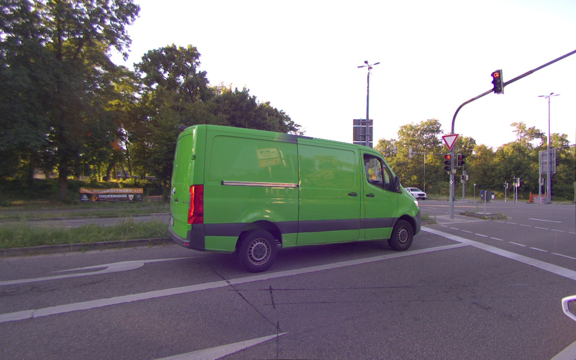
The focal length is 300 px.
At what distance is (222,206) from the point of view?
4.60 meters

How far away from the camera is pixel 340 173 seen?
19.2 feet

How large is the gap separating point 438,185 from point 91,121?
216ft

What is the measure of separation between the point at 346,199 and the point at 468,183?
68163mm

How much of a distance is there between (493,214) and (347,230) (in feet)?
42.0

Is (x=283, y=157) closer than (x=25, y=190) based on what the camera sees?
Yes

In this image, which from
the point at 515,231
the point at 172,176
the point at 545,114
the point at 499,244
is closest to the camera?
the point at 172,176

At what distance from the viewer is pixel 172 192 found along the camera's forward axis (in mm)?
4963

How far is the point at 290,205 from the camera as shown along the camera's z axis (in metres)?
5.24

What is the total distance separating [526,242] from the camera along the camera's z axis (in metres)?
7.67

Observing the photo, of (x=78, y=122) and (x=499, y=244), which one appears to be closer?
(x=499, y=244)

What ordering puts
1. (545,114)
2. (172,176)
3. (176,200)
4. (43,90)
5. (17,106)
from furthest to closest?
(545,114)
(43,90)
(17,106)
(172,176)
(176,200)

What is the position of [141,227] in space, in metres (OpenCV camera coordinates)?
(-3.68, 1.07, 7.31)

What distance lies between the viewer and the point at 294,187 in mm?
5302

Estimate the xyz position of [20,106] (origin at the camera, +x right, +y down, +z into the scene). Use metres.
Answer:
(-14.31, -3.86, 15.69)

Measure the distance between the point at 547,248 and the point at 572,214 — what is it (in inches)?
484

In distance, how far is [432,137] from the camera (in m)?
74.8

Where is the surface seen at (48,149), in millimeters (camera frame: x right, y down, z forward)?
(-15196, -1993, 18565)

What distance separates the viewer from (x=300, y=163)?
17.7ft

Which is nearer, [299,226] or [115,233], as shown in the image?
[299,226]

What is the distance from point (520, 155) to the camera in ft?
220

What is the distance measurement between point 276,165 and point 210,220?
1.43 m

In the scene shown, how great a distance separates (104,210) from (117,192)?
7.45 meters
